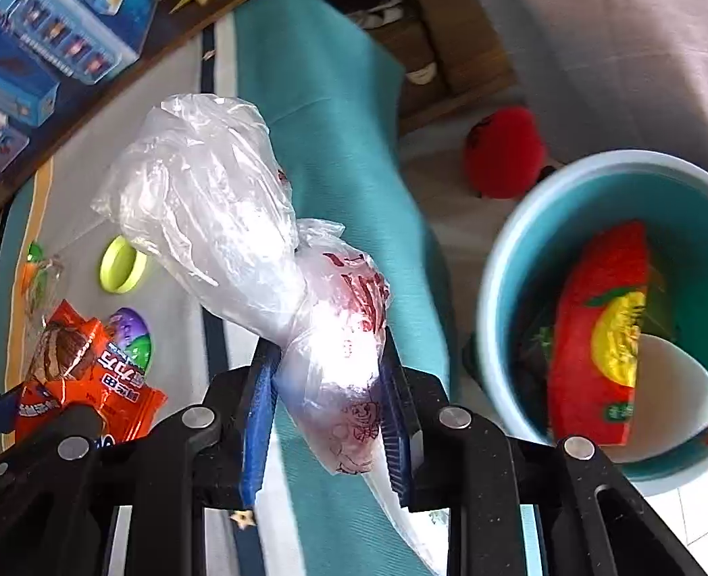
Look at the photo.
### Does the spot at (86, 424) sit beyond the 30cm mark from the camera? Return a boolean.
false

### Estimate, in the real 3D scene, the distance from the spot at (446, 348) to the spot at (400, 20).
48.1cm

### Depth estimate for the spot at (400, 20), please.
49.9cm

### How far is the spot at (446, 348) from where the picture was taken?
25.1cm

